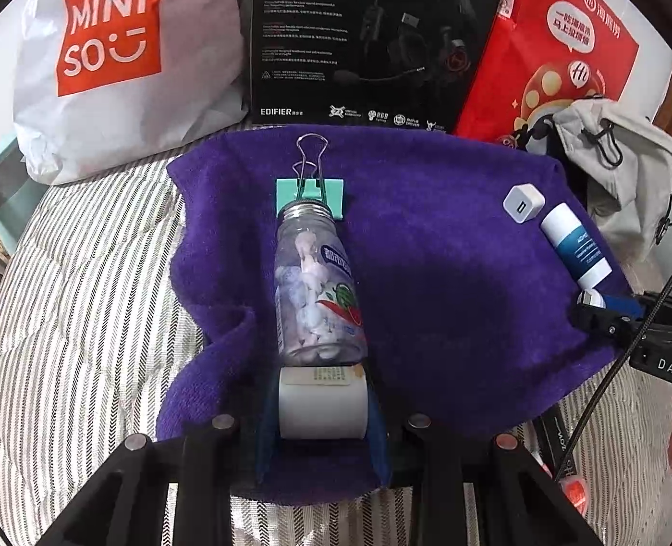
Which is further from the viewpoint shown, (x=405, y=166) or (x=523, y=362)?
(x=405, y=166)

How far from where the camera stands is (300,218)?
143mm

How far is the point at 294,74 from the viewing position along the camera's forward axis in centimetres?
21.6

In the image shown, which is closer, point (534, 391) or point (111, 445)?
point (111, 445)

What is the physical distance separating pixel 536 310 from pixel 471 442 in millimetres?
151

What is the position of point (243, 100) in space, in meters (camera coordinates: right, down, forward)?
(-0.084, -0.163, 0.234)

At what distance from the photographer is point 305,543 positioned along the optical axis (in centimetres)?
8.9

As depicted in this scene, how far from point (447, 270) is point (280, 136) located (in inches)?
5.69

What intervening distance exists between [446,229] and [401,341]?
0.319ft

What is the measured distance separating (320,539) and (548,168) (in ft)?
1.183

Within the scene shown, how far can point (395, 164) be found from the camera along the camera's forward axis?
22.3 cm

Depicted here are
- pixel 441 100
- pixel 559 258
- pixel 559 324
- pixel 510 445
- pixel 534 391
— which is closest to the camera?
pixel 510 445

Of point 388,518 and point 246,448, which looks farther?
point 388,518

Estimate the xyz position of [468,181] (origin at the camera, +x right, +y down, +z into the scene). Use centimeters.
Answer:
(12.0, -8.4, 24.0)

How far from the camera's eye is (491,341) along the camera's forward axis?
6.12 inches

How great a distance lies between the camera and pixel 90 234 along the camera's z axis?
0.539 ft

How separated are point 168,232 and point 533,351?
25.3 centimetres

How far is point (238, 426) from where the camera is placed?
0.229 feet

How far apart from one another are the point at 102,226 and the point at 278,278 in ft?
0.528

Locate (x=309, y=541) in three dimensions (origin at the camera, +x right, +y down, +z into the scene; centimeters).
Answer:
(-1.0, 11.9, 9.0)

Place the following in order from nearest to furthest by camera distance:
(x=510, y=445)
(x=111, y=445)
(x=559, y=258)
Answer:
1. (x=510, y=445)
2. (x=111, y=445)
3. (x=559, y=258)

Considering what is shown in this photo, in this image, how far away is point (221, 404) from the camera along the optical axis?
89 millimetres

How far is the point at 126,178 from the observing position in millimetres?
199
